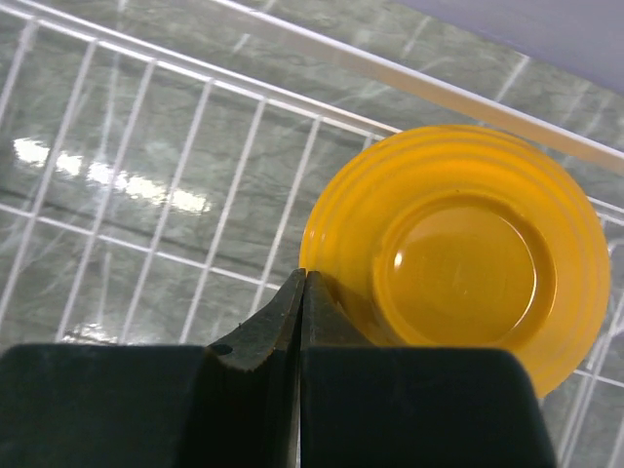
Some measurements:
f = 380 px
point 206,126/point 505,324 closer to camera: Point 505,324.
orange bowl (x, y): 458,263
